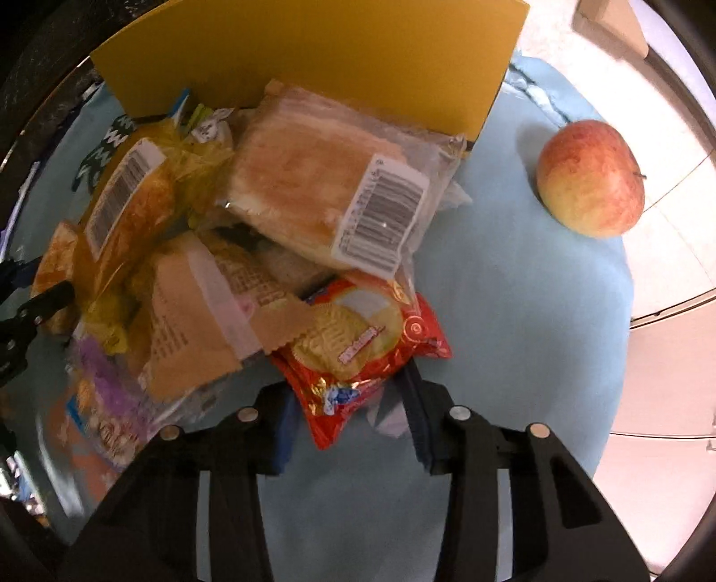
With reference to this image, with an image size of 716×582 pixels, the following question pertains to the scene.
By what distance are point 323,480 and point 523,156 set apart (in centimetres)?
24.8

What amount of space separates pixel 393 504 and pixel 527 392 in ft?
0.30

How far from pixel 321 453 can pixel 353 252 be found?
0.306ft

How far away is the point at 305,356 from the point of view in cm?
9.7

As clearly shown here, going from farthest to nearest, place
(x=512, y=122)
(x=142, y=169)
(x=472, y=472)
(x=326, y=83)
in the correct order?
(x=512, y=122)
(x=326, y=83)
(x=142, y=169)
(x=472, y=472)

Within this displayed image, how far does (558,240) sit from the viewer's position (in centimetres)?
14.3

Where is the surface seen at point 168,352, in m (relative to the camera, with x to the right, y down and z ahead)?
(-0.062, 0.020, 0.075)

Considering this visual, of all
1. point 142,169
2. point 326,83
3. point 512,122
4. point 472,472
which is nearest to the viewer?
point 472,472

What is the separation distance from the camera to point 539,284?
136 millimetres

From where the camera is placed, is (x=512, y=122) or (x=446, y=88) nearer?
(x=446, y=88)

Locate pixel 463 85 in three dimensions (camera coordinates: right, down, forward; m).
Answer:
(0.056, -0.107, 0.104)

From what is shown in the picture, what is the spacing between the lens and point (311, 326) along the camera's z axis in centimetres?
9.9

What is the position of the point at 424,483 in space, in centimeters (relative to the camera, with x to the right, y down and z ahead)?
(3.4, 9.4, 10.9)

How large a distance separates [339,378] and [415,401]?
0.03 metres

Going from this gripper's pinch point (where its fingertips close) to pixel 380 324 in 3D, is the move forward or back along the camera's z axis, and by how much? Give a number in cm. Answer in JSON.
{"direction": "back", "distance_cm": 2.4}

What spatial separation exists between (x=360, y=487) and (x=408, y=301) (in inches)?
3.65

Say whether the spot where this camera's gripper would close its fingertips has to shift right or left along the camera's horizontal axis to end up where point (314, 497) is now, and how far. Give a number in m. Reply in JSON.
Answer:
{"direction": "left", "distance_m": 0.021}

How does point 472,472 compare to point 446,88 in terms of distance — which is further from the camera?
point 446,88

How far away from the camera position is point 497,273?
13.8 cm

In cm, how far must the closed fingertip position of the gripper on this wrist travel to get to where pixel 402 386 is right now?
3.2

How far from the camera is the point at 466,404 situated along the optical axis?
12.0 centimetres

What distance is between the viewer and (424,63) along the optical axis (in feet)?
0.32

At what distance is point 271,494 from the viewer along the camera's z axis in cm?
10.7

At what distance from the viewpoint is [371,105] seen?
13.6 centimetres

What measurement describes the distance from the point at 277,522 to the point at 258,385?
78mm

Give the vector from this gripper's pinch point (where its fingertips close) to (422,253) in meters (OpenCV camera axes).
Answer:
(0.035, -0.057, 0.012)

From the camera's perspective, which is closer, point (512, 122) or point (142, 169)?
point (142, 169)
